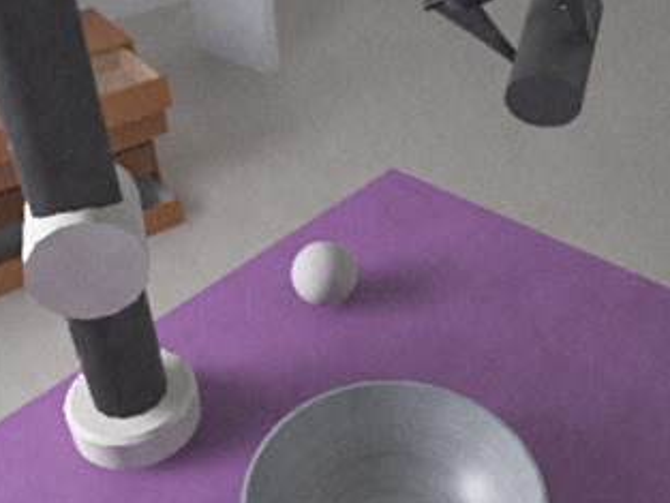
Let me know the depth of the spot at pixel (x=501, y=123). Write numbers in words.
one hundred five inches

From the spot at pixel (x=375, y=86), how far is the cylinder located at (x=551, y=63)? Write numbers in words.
ninety-eight inches

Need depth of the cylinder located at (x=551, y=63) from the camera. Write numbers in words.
twenty inches

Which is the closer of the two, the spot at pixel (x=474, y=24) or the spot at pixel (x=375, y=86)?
the spot at pixel (x=474, y=24)

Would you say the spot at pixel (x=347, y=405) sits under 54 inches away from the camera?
yes

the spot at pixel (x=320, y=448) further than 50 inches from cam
no

